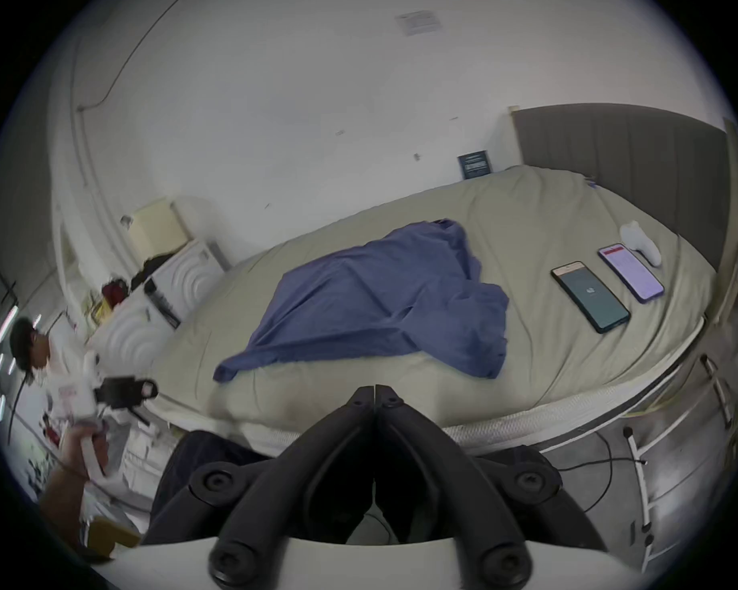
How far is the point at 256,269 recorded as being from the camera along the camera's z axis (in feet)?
3.42

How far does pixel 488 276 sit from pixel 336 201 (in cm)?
112.0

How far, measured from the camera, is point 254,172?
1208 mm

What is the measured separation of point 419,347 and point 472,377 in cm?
9.4

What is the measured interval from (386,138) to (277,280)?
3.078ft

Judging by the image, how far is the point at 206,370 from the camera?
1.653 feet

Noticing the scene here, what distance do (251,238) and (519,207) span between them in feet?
5.35

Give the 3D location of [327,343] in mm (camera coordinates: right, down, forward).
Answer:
(-74, 87, 401)

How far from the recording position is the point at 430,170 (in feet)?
3.67

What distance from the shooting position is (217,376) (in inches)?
17.28

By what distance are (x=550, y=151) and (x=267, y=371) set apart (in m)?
1.22

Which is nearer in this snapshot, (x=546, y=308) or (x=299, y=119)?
(x=546, y=308)

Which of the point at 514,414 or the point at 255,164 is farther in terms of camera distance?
the point at 255,164

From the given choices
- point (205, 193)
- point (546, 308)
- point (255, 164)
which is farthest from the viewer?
point (205, 193)

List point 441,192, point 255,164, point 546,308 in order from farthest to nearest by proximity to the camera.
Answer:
1. point 255,164
2. point 441,192
3. point 546,308

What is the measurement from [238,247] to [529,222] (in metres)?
1.80

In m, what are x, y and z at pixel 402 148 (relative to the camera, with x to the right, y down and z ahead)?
(0.180, -0.800, 1.067)

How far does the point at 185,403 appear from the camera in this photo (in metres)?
0.43

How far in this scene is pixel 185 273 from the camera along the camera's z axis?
1.20 meters

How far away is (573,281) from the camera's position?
293mm

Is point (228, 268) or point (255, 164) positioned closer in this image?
point (255, 164)

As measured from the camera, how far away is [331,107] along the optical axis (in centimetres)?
95.6

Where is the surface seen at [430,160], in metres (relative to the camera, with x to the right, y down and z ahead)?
(0.335, -0.744, 1.085)
